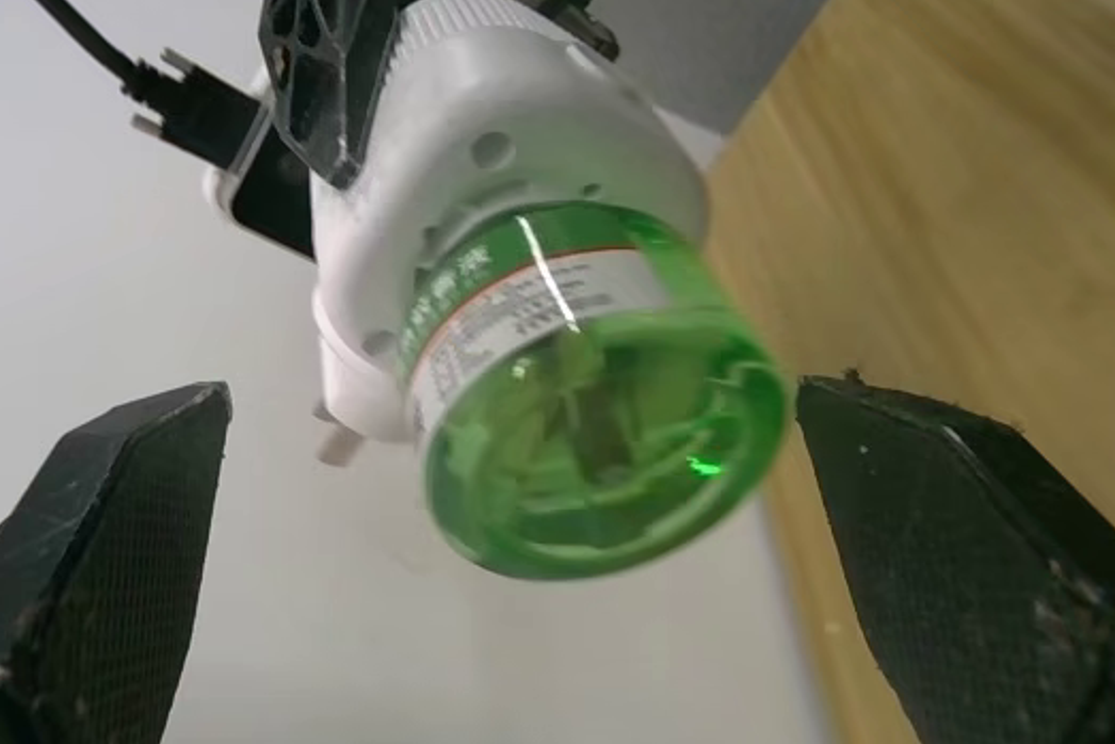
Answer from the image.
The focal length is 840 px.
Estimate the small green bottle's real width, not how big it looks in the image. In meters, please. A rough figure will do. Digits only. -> 0.04
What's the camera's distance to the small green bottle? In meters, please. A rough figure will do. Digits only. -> 0.10
